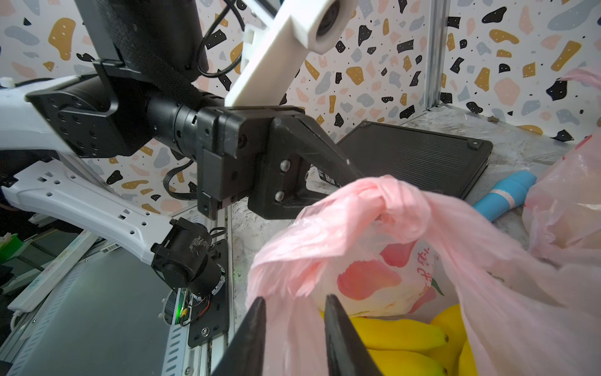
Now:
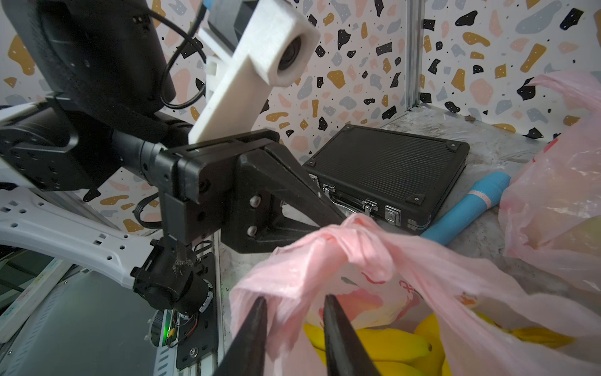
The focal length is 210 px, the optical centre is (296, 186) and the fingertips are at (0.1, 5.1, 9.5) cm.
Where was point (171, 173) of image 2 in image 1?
[212, 127]
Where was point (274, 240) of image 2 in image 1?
[300, 206]
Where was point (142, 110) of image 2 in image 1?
[182, 74]
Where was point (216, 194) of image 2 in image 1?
[250, 153]
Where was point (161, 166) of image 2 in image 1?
[202, 120]
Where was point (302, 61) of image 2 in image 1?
[338, 30]
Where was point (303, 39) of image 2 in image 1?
[342, 4]
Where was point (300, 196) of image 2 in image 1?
[330, 160]
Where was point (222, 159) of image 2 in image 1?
[259, 118]
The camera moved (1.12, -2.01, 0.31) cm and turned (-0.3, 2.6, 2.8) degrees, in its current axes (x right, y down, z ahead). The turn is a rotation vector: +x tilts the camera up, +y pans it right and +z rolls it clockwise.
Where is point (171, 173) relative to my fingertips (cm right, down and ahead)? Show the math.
Match in image 1: (212, 127)
Lens distortion: small, but non-square pixels can throw off triangulation
Depth by eye ≈ 10.5 cm
Right of the camera = (x − centre x) × depth / focal length = (171 − 296) × 10.5 / 210 = -6.2 cm
Down from the camera = (y − centre y) × depth / focal length = (173 − 186) × 10.5 / 210 = -0.7 cm
From the fingertips = (right, down, depth) − fingertips = (-6.2, -0.7, 10.5) − (0.1, 5.1, 9.5) = (-6.3, -5.8, 1.0) cm
Between the fingers? no
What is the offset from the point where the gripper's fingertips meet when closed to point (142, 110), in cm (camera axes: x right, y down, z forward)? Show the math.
Match in image 1: (182, 74)
Lens distortion: small, but non-square pixels can throw off triangulation
Depth by eye ≈ 14.2 cm
Right of the camera ≈ -10.4 cm
Down from the camera ≈ -4.8 cm
From the fingertips = (right, down, depth) − fingertips = (-10.4, -4.8, 14.2) − (0.1, 5.1, 9.5) = (-10.5, -9.9, 4.7) cm
Between the fingers? no
